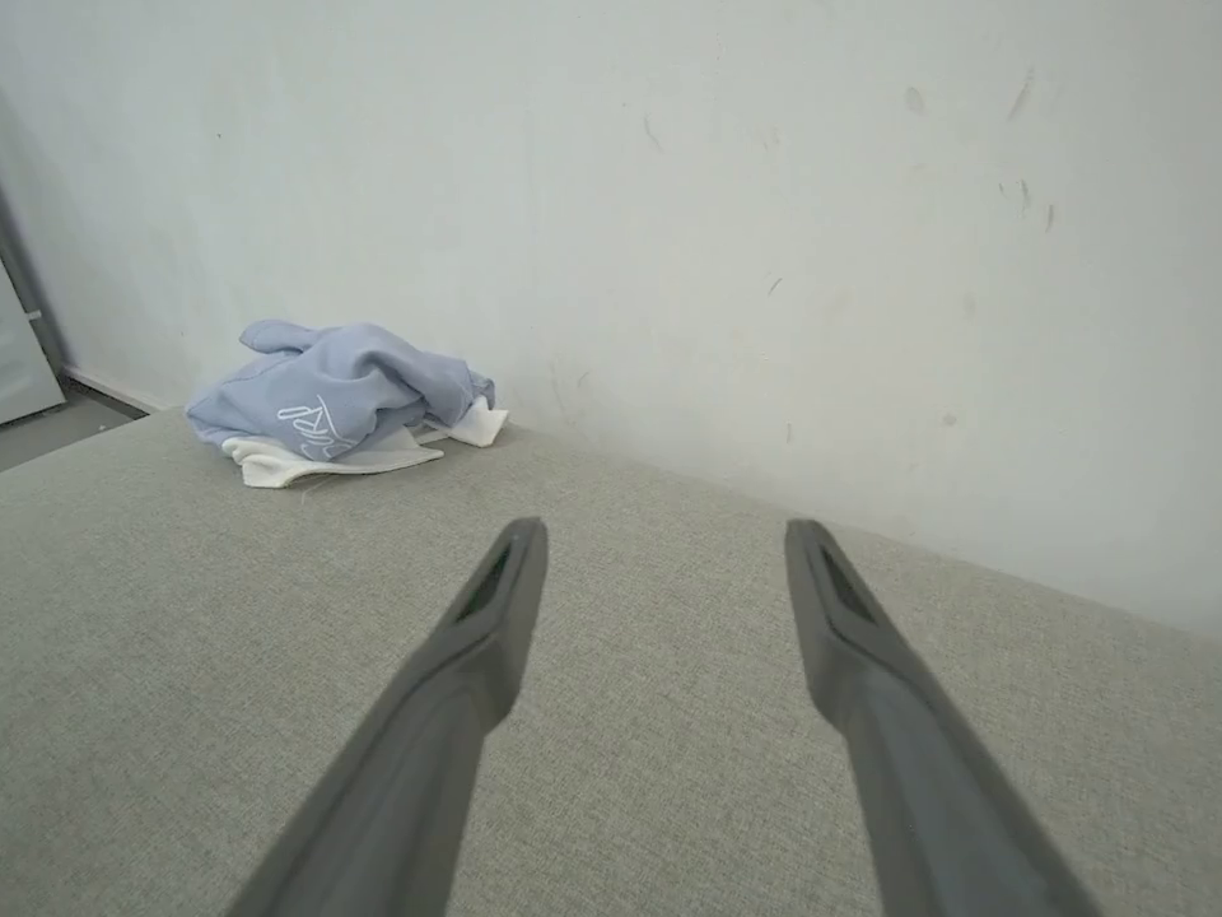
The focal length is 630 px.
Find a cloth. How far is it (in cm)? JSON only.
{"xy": [335, 380], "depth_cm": 40.5}
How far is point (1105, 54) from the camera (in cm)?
33.9
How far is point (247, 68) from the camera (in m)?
0.697
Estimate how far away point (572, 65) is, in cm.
50.3
